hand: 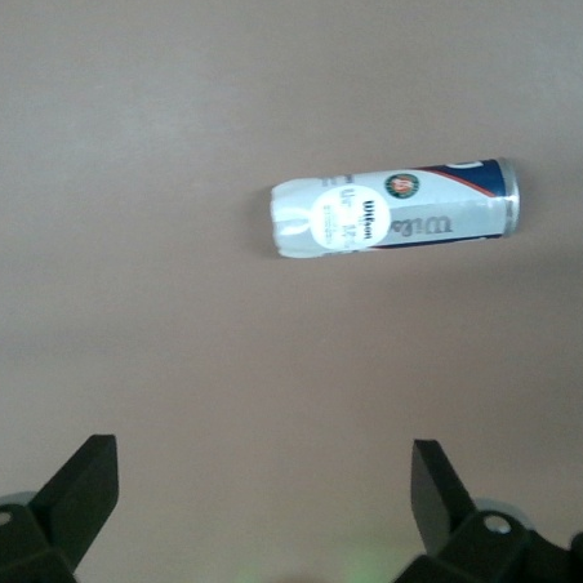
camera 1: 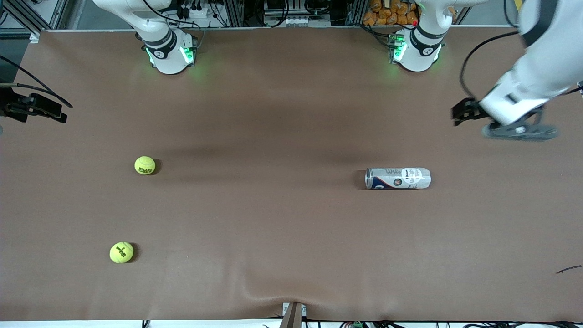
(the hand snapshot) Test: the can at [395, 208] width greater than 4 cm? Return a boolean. true
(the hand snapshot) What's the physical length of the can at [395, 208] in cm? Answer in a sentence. Tip to tip, the can at [395, 208] measures about 26.3 cm.
